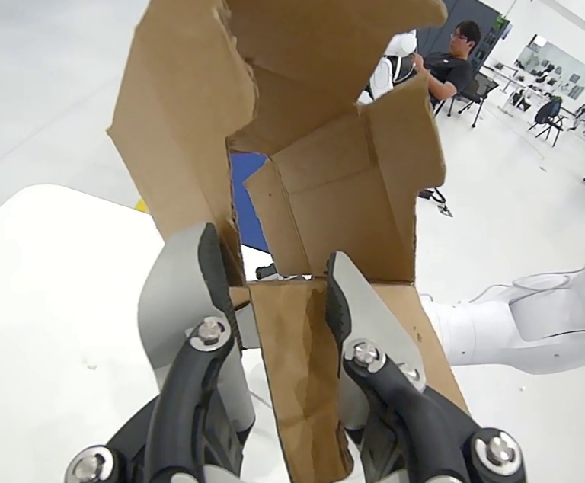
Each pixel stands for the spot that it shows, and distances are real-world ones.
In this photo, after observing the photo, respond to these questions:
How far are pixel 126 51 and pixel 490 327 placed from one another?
3.37m

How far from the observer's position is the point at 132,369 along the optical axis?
44.1 cm

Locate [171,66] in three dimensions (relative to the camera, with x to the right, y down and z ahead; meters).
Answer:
(-0.038, -0.054, 0.117)

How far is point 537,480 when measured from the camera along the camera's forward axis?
129.8 centimetres

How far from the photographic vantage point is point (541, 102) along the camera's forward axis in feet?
22.21

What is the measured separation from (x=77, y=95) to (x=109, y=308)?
2.21 metres

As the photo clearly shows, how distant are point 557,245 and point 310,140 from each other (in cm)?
389.4

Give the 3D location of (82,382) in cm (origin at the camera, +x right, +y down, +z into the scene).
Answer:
(-24.0, 16.1, 41.0)

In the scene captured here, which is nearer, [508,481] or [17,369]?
[508,481]

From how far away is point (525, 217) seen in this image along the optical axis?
135.01 inches

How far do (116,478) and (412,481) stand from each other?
0.06m

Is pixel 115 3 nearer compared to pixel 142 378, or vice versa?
pixel 142 378

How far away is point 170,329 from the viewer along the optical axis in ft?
0.31

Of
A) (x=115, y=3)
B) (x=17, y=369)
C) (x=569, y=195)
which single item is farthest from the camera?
(x=569, y=195)

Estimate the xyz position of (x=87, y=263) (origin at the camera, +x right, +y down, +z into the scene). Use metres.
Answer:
(-0.297, 0.031, 0.533)

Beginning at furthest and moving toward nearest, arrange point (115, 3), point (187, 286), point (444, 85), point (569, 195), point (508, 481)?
1. point (569, 195)
2. point (115, 3)
3. point (444, 85)
4. point (187, 286)
5. point (508, 481)

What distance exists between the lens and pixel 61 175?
1656 millimetres

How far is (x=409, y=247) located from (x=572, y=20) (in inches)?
336.23

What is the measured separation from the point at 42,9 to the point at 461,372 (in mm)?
3975

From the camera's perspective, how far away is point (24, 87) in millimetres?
2072

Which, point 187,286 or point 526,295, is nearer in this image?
point 187,286

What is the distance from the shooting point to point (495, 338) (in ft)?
1.26

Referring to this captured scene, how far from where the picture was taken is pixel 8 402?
369 millimetres
